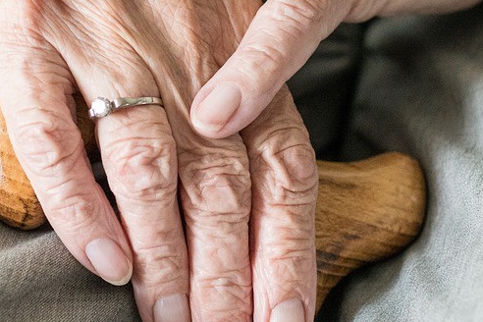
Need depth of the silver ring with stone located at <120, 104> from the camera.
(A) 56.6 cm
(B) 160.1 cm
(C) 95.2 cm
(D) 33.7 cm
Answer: D
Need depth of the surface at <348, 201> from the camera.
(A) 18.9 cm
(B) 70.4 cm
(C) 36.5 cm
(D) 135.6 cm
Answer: C
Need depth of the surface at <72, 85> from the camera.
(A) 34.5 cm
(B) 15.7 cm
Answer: A
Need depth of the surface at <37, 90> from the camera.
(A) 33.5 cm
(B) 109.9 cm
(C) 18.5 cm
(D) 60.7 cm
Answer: A
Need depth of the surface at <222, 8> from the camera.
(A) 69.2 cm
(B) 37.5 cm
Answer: B
